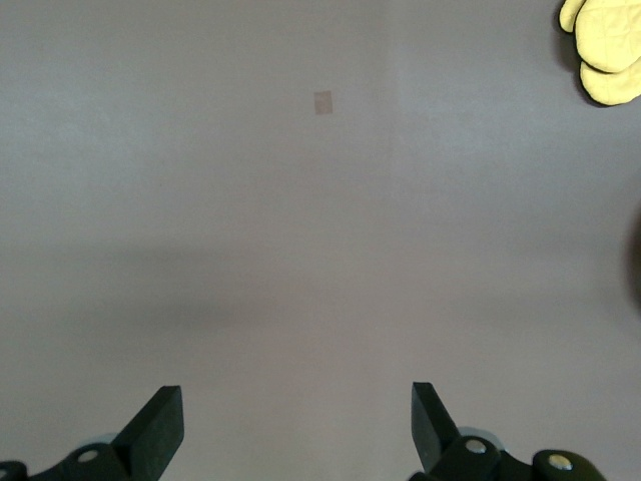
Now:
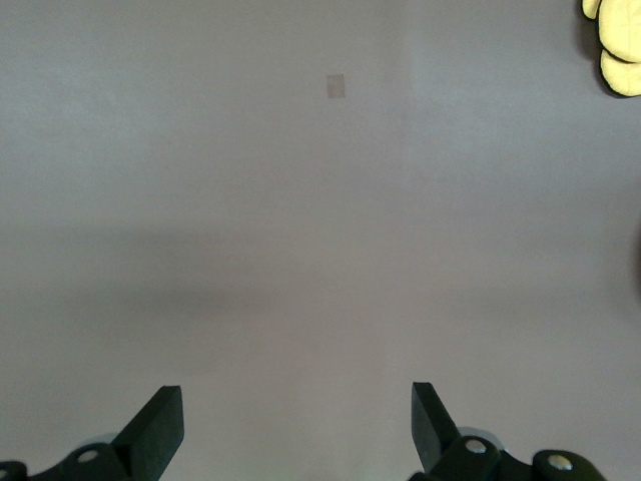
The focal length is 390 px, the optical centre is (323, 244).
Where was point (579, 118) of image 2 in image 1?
[562, 127]
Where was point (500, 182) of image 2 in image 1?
[487, 192]
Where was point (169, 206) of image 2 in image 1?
[164, 223]
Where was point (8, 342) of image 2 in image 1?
[7, 361]
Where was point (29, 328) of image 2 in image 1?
[27, 346]
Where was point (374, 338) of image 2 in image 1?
[368, 348]
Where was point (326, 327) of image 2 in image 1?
[320, 338]
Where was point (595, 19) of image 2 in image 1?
[572, 32]
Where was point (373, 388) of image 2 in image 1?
[369, 398]
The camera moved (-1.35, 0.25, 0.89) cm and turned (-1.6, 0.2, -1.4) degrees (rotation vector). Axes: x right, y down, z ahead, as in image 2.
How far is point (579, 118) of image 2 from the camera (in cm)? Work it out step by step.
Same point in image 1: (562, 127)
Lens distortion: small
Corrected for the turn = (562, 127) rotated by (1.6, -0.2, 1.4) degrees = (565, 121)
Shift in x = 565 - 579 = -14 px
Pixels from centre = 565 - 323 = 242 px
Depth = (focal length * move right - pixels from centre * move ahead) / shift = (390 * (-1.35) - 242 * 0.89) / (-14) = (-526.5 - 215.38) / (-14) = -741.88 / (-14) = 53.0 cm
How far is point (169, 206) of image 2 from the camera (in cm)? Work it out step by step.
Same point in image 1: (164, 223)
Lens distortion: small
Corrected for the turn = (164, 223) rotated by (1.6, -0.2, 1.4) degrees = (163, 208)
Shift in x = 163 - 169 = -6 px, too small to triangulate
Depth by eye ≈ 53.6 cm
